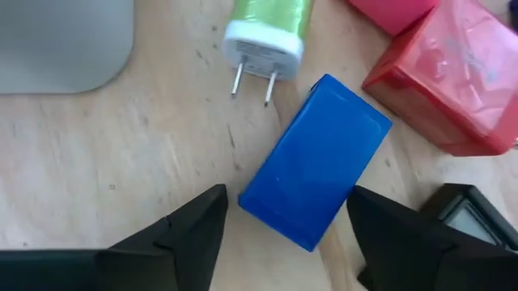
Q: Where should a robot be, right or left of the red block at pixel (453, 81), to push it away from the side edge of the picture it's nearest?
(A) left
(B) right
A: (B)
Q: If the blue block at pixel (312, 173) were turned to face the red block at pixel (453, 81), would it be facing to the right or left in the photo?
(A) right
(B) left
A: (A)
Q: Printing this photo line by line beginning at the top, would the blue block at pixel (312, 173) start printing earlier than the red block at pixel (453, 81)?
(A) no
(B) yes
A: (A)
